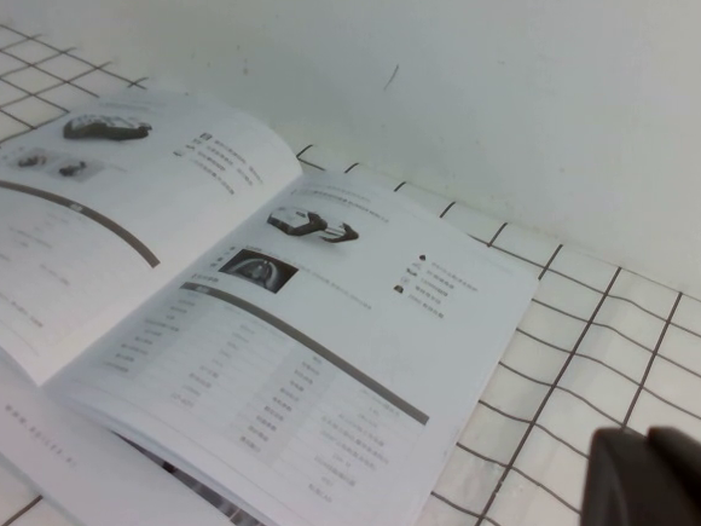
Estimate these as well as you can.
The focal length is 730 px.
### Identify the one closer to the camera: the spot at pixel column 364, row 18 or the spot at pixel column 670, row 376.
(A) the spot at pixel column 670, row 376 (B) the spot at pixel column 364, row 18
(A)

### Is the spot at pixel column 529, row 437 further back in the scene than the spot at pixel column 667, row 336?
(A) No (B) Yes
(A)

### From this vantage point, how far off is the spot at pixel column 135, row 17?
(A) 281.8 centimetres (B) 70.9 centimetres (C) 141.3 centimetres
(B)

### Determine whether the spot at pixel column 459, row 0 is positioned at a distance of less than 30 centimetres from the camera.
(A) No (B) Yes
(A)

### how far away is the spot at pixel column 390, row 374 from the camera in this shot
(A) 113.2 centimetres (B) 45.0 centimetres (C) 179.6 centimetres (D) 71.3 centimetres
(B)

### Roughly how far is the spot at pixel column 459, row 0 from the spot at pixel column 670, row 376 in the actual scene?
(A) 6.8 centimetres (B) 30.3 centimetres (C) 18.4 centimetres (D) 11.2 centimetres
(B)

### What's the distance between the spot at pixel column 135, row 17 and the spot at pixel column 667, row 336?
(A) 54.8 centimetres (B) 27.0 centimetres
(A)

